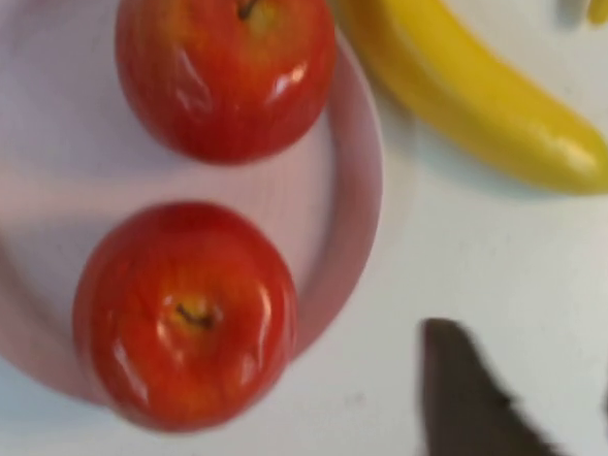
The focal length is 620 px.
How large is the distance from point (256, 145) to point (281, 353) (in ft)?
0.241

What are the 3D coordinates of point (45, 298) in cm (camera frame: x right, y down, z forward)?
(-11.1, 3.1, 27.1)

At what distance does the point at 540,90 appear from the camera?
28.1 cm

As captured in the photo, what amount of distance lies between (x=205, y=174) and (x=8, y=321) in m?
0.103

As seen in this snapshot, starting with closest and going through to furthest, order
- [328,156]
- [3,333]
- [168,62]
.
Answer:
[168,62] → [3,333] → [328,156]

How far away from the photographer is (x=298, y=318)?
277 mm

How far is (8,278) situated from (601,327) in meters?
0.274

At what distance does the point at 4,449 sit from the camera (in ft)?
0.862

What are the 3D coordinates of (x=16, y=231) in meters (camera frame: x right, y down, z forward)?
(-0.124, 0.002, 0.271)

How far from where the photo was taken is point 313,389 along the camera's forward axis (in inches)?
11.08

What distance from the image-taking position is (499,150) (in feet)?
0.886

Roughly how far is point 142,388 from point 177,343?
0.058 ft

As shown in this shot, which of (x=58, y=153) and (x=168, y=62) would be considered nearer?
(x=168, y=62)

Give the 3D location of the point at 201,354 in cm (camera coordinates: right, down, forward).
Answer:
(-3.3, 4.1, 20.1)

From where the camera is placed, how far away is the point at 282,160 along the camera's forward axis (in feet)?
0.948

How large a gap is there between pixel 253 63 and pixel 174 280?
0.077 metres

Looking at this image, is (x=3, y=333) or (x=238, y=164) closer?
(x=238, y=164)

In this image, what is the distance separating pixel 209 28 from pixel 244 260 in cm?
7.8

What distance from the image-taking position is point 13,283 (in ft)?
0.881

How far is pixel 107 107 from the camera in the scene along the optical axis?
0.919 ft

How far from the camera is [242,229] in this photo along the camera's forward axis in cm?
22.6

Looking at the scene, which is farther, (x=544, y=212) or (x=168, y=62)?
(x=544, y=212)

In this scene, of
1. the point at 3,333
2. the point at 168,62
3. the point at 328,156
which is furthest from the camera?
the point at 328,156
